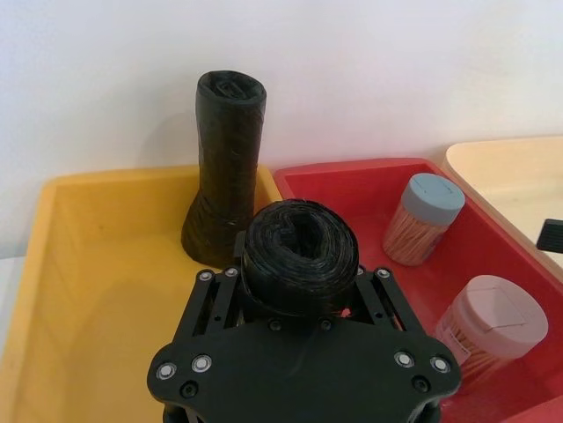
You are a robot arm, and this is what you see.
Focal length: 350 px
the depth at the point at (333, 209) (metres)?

It's 0.389m away.

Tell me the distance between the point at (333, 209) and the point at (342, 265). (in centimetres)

About 25.9cm.

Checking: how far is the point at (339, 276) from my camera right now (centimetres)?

It's about 13.0cm away.

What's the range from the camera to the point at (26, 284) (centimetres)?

Estimated at 21.0cm.

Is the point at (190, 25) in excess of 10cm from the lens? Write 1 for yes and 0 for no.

1

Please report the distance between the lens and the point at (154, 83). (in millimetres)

Depth: 265mm.

